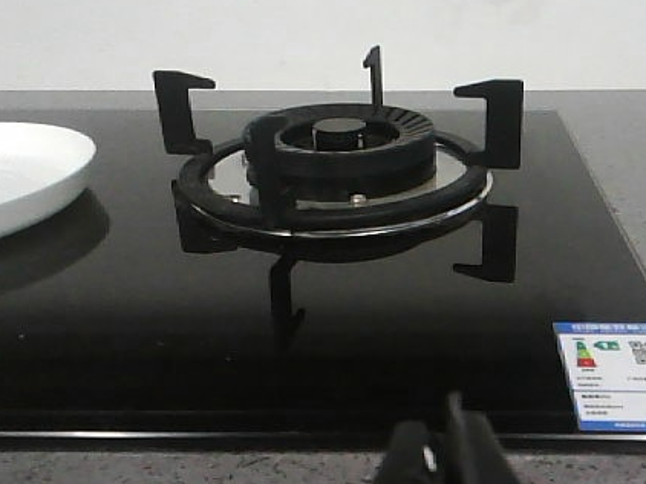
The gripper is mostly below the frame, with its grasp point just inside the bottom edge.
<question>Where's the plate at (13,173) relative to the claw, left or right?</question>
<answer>left</answer>
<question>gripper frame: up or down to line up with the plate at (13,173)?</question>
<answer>down</answer>
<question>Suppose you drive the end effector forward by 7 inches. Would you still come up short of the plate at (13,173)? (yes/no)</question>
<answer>Yes.</answer>
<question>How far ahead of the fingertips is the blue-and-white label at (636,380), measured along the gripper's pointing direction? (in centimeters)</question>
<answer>13.0</answer>
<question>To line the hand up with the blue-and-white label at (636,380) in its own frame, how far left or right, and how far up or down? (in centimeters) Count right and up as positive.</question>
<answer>6.7, -5.4</answer>
